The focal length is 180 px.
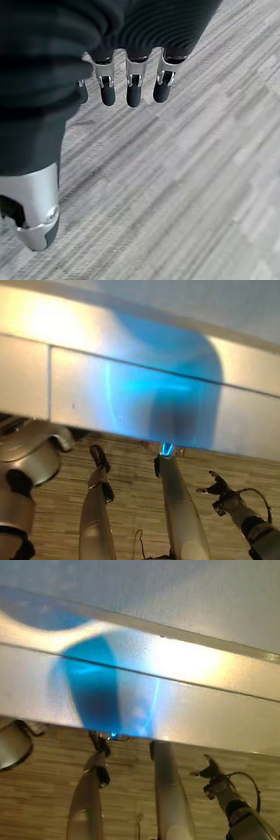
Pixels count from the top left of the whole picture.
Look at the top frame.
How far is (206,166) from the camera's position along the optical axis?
0.536 m

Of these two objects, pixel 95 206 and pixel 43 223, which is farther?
pixel 95 206

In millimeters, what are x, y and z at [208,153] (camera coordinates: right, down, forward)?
(191, 39, 544)

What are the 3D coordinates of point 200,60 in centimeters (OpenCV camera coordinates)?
(17.6, -23.4, 58.4)

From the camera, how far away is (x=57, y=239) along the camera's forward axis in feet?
1.219

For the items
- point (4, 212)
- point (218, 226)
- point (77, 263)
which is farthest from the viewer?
point (218, 226)

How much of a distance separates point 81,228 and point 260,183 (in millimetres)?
537

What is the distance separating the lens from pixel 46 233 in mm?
95

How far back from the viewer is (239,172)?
576 mm

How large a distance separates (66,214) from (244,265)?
51.5 cm

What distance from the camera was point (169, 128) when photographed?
51.0cm

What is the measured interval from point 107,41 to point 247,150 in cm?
62.6

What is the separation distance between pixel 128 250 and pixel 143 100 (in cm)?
37.3

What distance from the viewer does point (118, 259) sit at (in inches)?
16.20

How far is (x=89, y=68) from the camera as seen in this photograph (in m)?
0.066

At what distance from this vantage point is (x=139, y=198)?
1.473ft

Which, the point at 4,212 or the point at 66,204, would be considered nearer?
the point at 4,212
